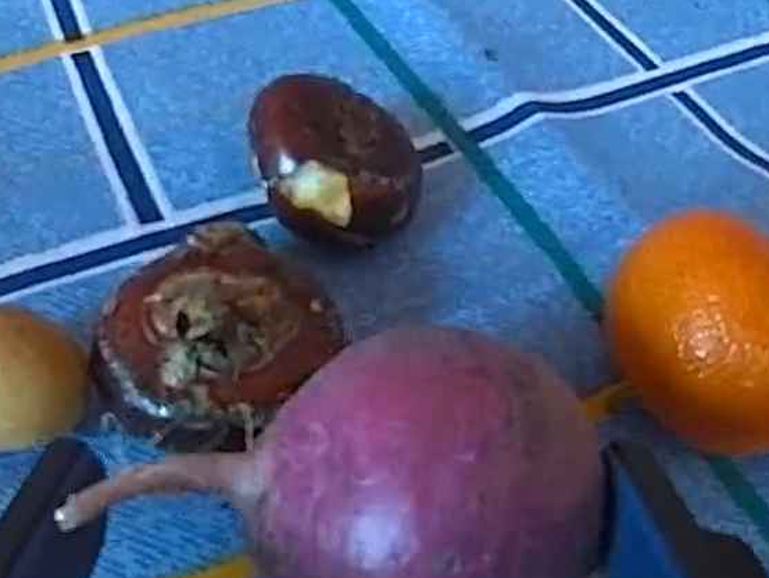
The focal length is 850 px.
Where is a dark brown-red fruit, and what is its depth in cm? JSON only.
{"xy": [337, 160], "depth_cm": 16.7}
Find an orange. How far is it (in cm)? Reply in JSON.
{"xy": [723, 336], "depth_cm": 13.0}
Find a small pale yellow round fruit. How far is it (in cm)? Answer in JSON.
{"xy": [6, 374], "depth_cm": 13.3}
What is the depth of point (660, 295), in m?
0.138
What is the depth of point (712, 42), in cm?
25.5
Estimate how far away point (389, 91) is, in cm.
22.4
